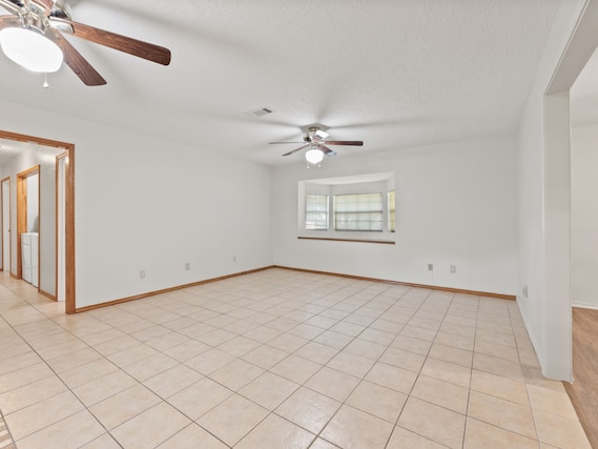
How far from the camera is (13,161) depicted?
5.69 m

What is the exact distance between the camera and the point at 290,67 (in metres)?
2.40

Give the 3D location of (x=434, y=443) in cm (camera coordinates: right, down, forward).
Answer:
(75, 121, 153)

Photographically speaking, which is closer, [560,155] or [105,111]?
[560,155]

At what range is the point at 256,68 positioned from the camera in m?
2.40

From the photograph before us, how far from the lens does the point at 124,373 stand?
215 centimetres

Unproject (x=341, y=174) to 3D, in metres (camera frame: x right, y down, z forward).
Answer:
(0.88, -1.06, 5.80)

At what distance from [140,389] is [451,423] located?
2092mm

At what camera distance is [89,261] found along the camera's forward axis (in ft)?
11.9

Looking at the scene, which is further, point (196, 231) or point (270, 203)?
point (270, 203)

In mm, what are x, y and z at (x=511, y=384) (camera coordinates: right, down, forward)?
(1577, 1188, 2068)

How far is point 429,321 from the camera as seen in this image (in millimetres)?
3308

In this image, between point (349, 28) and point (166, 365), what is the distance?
9.72 ft

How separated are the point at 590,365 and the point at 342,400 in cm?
217

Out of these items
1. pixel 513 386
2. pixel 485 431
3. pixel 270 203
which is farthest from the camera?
pixel 270 203

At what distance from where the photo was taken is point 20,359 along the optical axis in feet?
7.73

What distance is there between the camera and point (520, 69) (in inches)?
96.6

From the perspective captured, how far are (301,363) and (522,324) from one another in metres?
2.69

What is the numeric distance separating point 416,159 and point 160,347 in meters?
4.74

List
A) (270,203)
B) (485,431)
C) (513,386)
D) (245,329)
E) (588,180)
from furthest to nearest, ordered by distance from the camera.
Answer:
(270,203)
(588,180)
(245,329)
(513,386)
(485,431)

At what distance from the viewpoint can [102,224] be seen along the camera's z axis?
12.3ft

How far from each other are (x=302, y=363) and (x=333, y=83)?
2587mm

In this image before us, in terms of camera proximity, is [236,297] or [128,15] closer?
[128,15]
